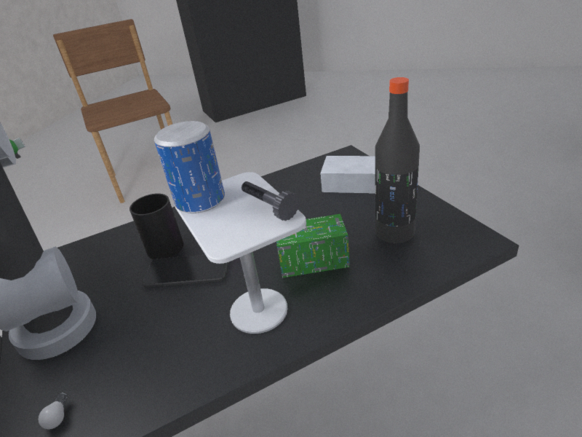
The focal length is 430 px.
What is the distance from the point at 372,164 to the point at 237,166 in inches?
68.74

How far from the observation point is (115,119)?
2.214m

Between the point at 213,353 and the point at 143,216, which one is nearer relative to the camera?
the point at 213,353

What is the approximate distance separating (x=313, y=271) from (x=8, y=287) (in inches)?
18.93

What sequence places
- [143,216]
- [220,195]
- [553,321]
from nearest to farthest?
1. [220,195]
2. [143,216]
3. [553,321]

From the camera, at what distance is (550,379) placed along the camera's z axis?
4.168ft

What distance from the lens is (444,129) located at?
272.4 cm

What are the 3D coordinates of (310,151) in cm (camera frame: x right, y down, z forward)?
(12.1, -41.6, 268.3)

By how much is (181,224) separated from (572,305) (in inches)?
53.33

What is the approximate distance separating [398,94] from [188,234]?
517 millimetres

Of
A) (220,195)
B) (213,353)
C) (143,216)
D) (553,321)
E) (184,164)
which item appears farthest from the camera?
(553,321)

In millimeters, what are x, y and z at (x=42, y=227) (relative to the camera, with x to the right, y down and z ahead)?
(-1339, 49, 2312)

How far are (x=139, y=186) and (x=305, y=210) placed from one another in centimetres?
187.6

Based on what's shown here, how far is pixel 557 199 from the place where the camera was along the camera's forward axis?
6.506 ft

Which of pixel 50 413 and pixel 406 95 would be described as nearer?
pixel 50 413

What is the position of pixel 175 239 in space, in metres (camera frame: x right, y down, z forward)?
(-0.232, 0.043, 0.863)

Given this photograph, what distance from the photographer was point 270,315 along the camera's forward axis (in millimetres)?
698

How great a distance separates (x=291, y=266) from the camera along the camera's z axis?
0.766 m

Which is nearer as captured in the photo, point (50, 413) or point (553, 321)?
point (50, 413)

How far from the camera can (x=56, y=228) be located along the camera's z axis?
2289 millimetres

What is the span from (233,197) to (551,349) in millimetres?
1242

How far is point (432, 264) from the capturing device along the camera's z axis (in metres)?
0.763

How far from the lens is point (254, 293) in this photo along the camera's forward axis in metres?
0.681
